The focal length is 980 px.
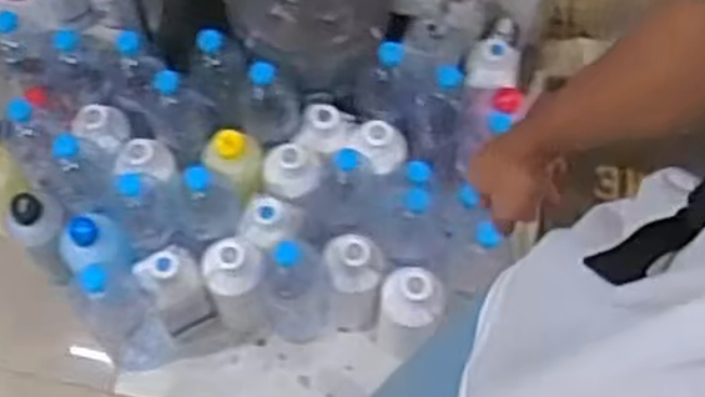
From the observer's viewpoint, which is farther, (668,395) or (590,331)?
(590,331)

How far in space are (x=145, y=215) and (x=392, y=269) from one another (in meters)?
0.356

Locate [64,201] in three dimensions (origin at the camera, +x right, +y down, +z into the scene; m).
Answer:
(-0.414, 0.004, 1.395)

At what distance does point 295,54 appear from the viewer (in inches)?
55.35

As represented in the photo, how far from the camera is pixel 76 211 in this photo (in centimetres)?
141.2

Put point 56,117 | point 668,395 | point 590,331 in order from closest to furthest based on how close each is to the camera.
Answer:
point 668,395
point 590,331
point 56,117

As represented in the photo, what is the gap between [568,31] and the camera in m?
1.914

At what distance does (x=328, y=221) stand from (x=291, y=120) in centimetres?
17.3

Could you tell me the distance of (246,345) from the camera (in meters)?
1.544

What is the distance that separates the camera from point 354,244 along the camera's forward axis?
1.352 metres

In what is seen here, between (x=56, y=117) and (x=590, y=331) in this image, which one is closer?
(x=590, y=331)

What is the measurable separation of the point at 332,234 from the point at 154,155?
281 millimetres

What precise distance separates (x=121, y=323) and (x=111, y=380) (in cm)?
15.6

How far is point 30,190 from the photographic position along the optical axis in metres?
1.407

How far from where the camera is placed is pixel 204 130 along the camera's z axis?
1483mm

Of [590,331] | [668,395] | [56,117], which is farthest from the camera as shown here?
[56,117]

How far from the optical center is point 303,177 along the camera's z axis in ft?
4.643

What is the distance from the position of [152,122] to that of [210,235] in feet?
0.661

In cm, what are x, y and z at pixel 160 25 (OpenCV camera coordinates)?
(-30.0, -26.9, 150.6)

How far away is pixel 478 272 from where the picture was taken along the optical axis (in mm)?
1404

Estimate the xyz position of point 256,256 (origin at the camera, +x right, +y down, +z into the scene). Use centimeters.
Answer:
(-13.6, 8.1, 138.7)

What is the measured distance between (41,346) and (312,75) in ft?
1.976

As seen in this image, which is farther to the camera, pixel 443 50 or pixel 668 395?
pixel 443 50
